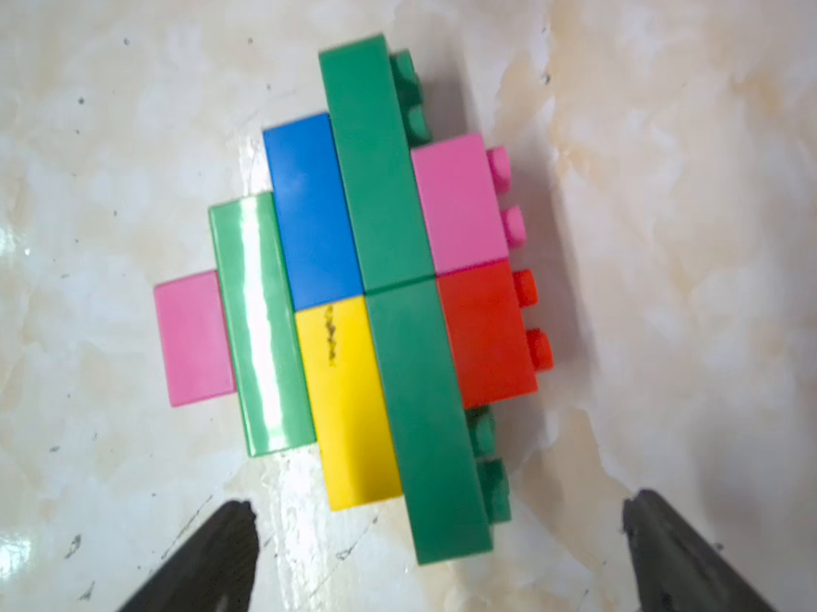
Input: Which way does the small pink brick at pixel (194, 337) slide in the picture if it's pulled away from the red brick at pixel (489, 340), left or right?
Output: left
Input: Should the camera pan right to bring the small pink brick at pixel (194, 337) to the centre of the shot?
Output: no
